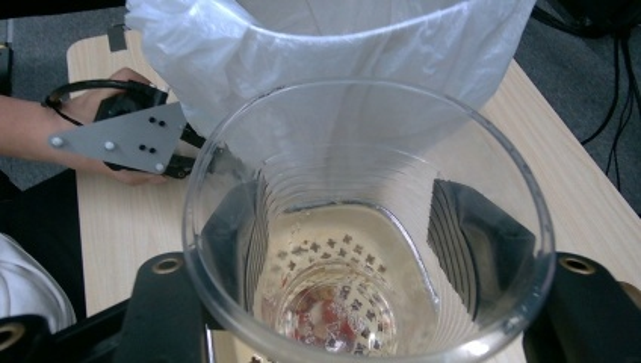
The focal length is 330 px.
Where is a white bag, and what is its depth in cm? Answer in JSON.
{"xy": [227, 49], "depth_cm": 15.4}
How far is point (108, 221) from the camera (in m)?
0.364
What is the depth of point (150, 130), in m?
0.251
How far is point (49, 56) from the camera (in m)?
1.174
